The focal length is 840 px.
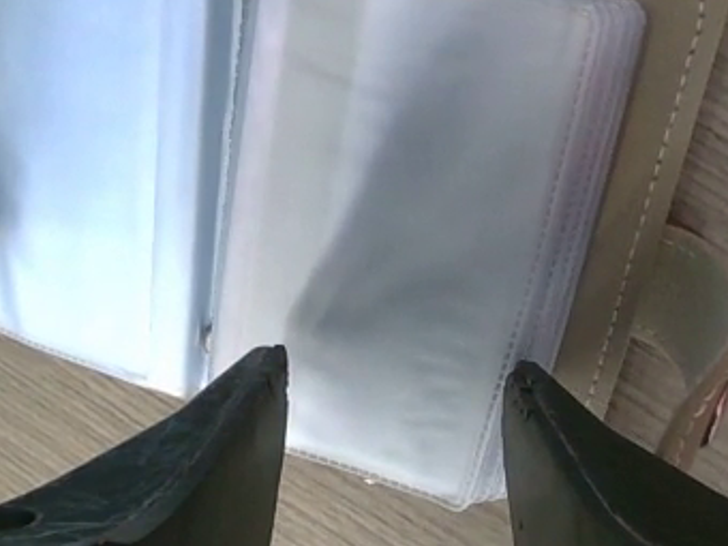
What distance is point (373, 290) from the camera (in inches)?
5.94

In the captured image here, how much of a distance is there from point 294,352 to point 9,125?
0.072 meters

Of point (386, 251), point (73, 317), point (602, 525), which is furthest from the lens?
point (73, 317)

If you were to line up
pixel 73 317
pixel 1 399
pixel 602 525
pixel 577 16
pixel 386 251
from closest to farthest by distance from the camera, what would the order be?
1. pixel 602 525
2. pixel 577 16
3. pixel 386 251
4. pixel 73 317
5. pixel 1 399

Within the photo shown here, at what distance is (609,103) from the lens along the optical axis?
0.435 feet

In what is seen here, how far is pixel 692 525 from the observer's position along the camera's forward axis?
2.92 inches

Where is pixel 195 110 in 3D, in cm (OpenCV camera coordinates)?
(-3.0, -3.0, 15.4)

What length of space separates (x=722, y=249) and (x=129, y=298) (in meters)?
0.113

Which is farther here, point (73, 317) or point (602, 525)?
point (73, 317)

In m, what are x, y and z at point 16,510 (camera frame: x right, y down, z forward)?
(-0.033, 0.022, 0.080)

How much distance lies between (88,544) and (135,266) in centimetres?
10.9

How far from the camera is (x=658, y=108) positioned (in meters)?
0.136

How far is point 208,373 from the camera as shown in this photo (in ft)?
0.569

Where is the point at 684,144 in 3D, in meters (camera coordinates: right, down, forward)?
(0.053, -0.021, 0.136)

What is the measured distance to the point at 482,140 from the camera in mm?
136

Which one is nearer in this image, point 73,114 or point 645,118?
point 645,118

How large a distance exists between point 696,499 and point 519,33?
0.252 ft

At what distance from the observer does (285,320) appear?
0.159 meters

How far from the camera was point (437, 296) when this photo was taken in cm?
14.7

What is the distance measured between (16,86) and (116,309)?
47 mm

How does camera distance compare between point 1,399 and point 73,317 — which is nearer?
point 73,317

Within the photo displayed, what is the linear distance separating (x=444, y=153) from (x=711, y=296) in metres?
0.053

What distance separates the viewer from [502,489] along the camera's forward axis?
16.0 cm
